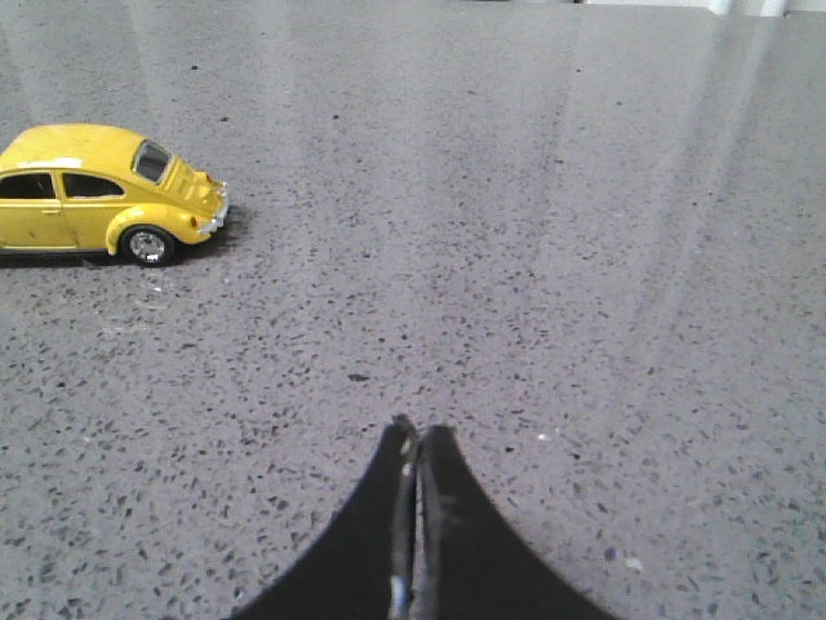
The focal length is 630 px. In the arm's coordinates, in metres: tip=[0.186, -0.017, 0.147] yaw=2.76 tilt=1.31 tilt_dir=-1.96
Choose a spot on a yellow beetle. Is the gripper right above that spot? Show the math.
Yellow beetle: at (81, 186)
Spot straight below the gripper: (420, 588)
Offset right in the image ≈ -0.115 m
Offset up in the image ≈ 0.127 m
Image right, in the arm's axes = (cos(yaw), sin(yaw)) = (cos(2.76), sin(2.76)) = (-0.928, 0.372)
Image up, in the arm's axes = (-sin(yaw), cos(yaw)) = (-0.372, -0.928)
Move = offset right × image right + offset up × image up = -0.115 × (-0.928, 0.372) + 0.127 × (-0.372, -0.928) = (0.059, -0.161) m
New position = tip + move = (0.186, -0.017) + (0.059, -0.161) = (0.245, -0.178) m
Length of the move = √(0.059² + (-0.161)²) = 0.171 m
Lined up (within 0.02 m)? 0.171 ≥ 0.02, so no
